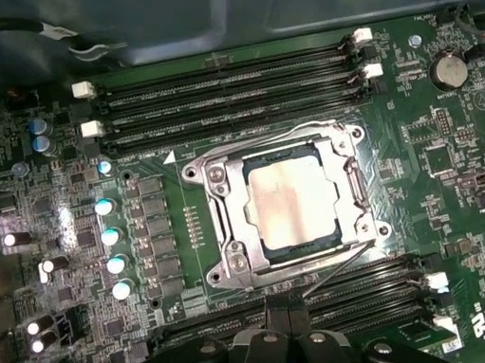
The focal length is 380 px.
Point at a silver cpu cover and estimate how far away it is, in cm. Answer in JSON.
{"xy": [289, 190], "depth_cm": 19.6}
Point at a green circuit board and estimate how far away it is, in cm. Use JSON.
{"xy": [430, 152], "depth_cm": 21.8}
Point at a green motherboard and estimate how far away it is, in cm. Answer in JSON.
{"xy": [232, 172], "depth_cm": 19.5}
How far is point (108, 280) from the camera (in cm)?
18.6
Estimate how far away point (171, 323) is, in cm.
18.7
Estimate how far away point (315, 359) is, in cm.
9.7
